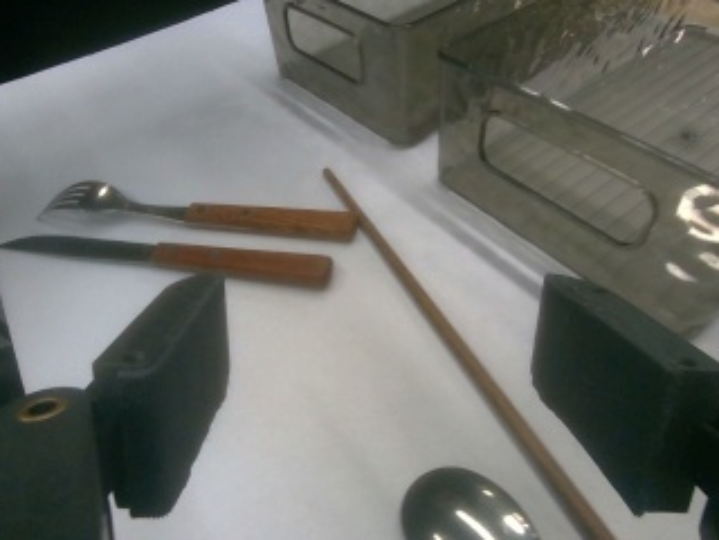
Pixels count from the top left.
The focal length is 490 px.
In this image, the depth of the wooden-handled fork located at (198, 212) is roughly 0.272 meters.
In this photo, of the spot at (192, 363) and the spot at (144, 271), the one closer to the camera is the spot at (192, 363).
From the viewpoint of this photo, the spot at (432, 376) is 0.206 meters away.
The distance between the lens and the metal spoon bowl located at (468, 509) is 0.171 meters.
From the viewpoint of this photo, the spot at (59, 41) is 1.046 meters away.
